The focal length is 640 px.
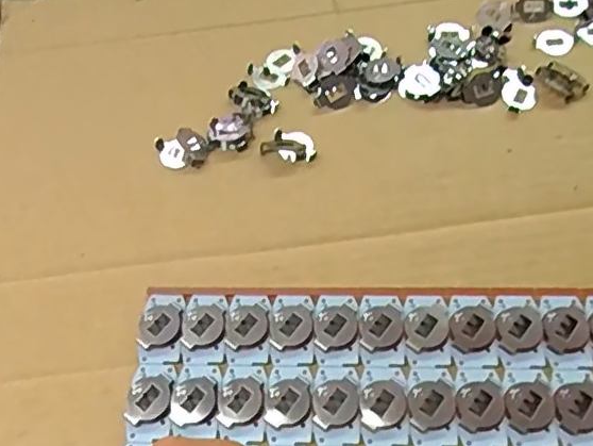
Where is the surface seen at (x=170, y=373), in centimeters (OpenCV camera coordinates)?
(-5.0, 5.9, 25.2)

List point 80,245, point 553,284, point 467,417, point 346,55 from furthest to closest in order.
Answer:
point 346,55 → point 80,245 → point 553,284 → point 467,417

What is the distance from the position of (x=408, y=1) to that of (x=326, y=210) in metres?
0.143

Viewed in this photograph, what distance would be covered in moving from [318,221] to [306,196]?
0.59 inches

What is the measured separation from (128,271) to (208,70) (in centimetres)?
11.4

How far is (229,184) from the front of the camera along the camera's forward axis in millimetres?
301

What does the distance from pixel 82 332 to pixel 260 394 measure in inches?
3.20

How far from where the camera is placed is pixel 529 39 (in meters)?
0.332

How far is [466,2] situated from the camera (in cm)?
35.2

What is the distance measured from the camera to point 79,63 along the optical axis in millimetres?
341

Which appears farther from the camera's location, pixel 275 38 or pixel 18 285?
pixel 275 38

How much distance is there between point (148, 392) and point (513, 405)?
13.9cm

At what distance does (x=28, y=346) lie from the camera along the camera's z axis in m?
0.266

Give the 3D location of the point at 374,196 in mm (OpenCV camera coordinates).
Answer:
(36, -12, 291)

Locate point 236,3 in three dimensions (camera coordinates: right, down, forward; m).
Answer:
(-0.034, -0.124, 0.359)

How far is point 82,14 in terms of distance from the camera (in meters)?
0.362

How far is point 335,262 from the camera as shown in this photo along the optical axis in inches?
10.92

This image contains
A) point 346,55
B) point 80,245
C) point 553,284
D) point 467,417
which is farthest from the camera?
point 346,55

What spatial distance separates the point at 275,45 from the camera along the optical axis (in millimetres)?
338

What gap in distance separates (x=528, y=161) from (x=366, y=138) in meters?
0.077

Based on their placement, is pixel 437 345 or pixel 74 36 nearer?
pixel 437 345

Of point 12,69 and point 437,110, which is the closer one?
point 437,110

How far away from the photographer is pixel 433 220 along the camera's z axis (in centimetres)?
28.5
